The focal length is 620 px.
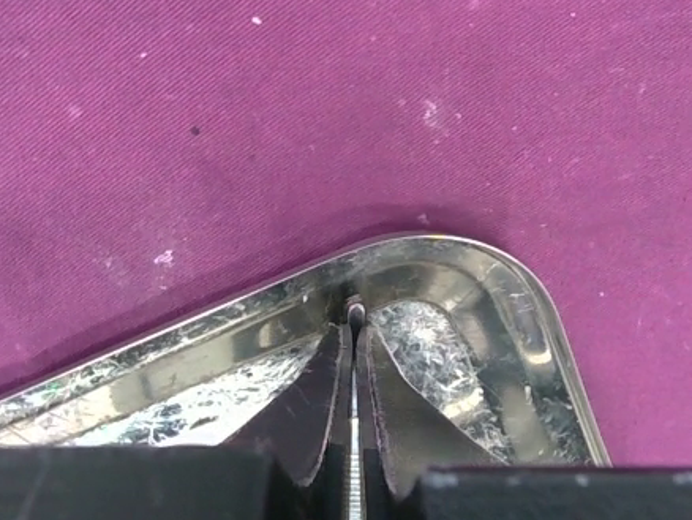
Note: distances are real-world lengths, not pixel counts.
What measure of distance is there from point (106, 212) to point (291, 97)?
0.047m

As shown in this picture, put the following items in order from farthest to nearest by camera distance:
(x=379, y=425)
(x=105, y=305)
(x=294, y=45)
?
(x=105, y=305), (x=294, y=45), (x=379, y=425)

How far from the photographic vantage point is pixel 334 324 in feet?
0.485

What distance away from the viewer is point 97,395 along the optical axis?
151mm

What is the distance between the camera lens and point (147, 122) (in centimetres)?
12.8

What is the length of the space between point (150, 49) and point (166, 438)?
93mm

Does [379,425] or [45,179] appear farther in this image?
[45,179]

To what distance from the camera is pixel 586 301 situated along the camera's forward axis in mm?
149

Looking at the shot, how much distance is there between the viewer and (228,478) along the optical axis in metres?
0.033

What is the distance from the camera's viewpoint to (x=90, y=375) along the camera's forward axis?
14.9 cm

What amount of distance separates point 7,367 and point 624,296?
15.0cm

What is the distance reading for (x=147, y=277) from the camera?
142mm

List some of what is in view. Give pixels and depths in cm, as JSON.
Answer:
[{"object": "tray", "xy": [537, 313], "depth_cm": 14.8}, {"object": "slim instrument", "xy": [353, 308], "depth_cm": 14.4}]

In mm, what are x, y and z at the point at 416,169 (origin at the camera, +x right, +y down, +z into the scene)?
(15, -19, 134)

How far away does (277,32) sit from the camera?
0.122 meters

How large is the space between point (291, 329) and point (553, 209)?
0.217 ft

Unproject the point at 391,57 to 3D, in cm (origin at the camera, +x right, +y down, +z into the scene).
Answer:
(0.9, -4.0, 12.4)
